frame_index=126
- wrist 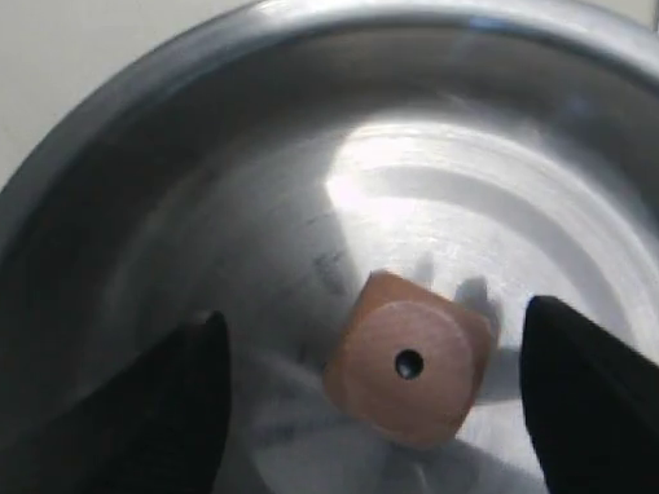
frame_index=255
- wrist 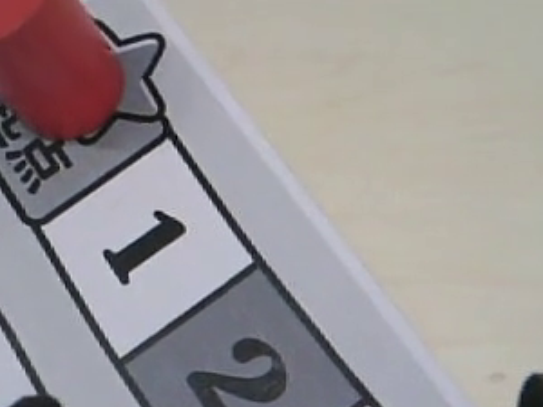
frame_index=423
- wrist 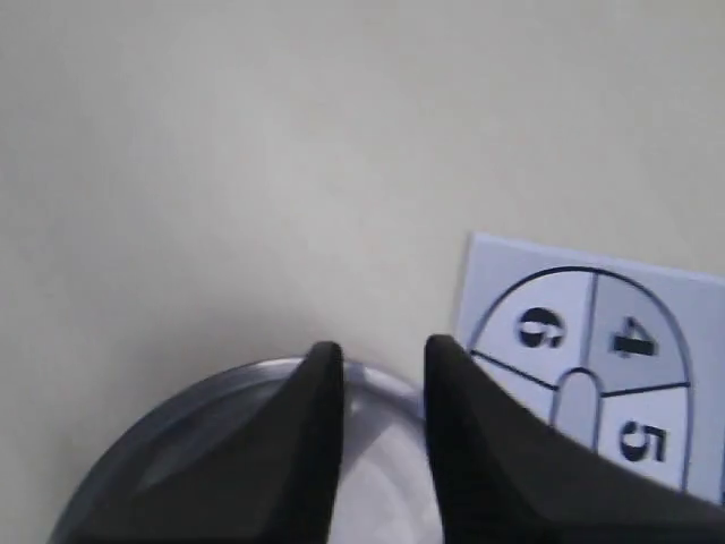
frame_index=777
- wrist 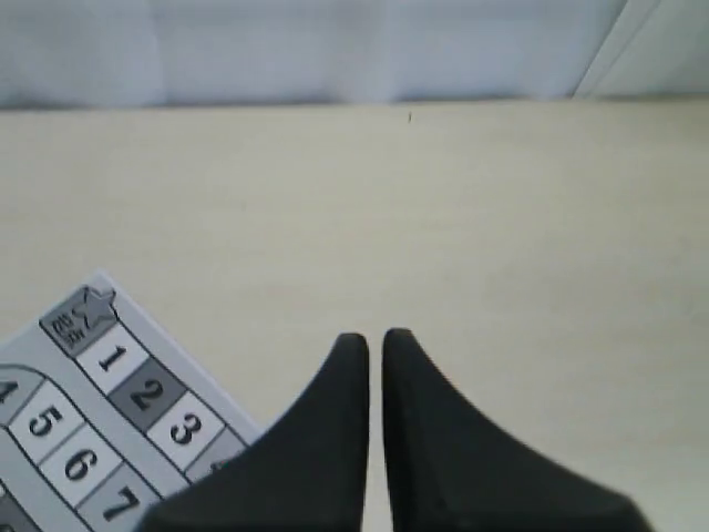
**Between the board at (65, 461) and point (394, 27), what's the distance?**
49.7 centimeters

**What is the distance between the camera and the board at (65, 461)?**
42.4 centimeters

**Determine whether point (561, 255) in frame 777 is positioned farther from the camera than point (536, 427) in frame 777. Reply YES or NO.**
YES

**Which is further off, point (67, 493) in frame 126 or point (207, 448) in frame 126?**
point (207, 448) in frame 126

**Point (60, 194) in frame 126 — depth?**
12.2 centimeters

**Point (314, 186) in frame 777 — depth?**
58.0 centimeters

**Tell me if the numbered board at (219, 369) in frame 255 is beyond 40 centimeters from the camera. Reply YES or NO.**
NO

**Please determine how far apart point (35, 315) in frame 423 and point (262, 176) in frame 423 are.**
11.6 centimeters

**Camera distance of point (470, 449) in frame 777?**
6.9 centimeters

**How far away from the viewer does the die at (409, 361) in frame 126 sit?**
12.7 centimeters

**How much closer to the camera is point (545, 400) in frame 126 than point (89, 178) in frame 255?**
14.4 centimeters

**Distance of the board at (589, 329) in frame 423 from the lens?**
27.3 centimeters

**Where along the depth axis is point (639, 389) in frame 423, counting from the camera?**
27.1 centimeters

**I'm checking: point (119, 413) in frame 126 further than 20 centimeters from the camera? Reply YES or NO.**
NO

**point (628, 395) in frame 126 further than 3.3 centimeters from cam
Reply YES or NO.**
YES

